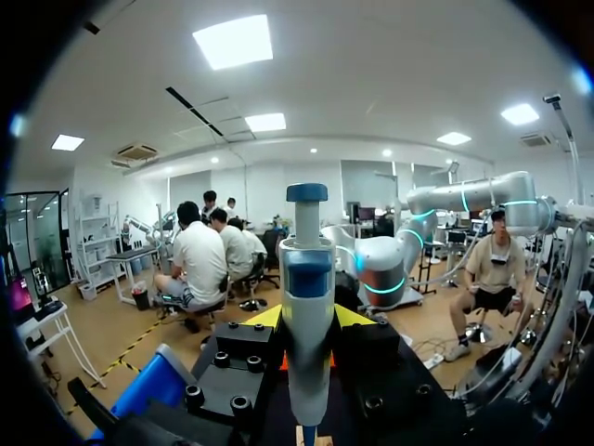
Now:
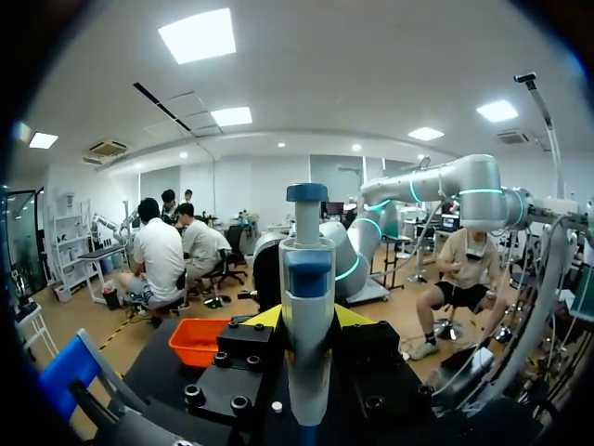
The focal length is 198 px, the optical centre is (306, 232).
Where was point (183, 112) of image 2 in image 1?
[216, 118]
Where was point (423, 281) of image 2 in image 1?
[454, 285]
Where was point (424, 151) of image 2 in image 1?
[452, 156]
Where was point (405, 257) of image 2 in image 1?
[435, 263]
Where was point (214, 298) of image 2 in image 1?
[250, 301]
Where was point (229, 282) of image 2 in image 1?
[264, 286]
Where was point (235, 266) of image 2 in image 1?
[269, 270]
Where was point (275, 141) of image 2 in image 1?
[307, 147]
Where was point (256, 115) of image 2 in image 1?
[290, 121]
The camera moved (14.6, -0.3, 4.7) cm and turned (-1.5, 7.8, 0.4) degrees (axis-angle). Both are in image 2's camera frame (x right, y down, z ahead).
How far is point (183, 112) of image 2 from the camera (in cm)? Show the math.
In image 1: (216, 118)
Lens distortion: too large to triangulate
Depth ≈ 203.7 cm
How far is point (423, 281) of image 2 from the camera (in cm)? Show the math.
In image 1: (454, 285)
Lens distortion: too large to triangulate
Depth ≈ 264.1 cm
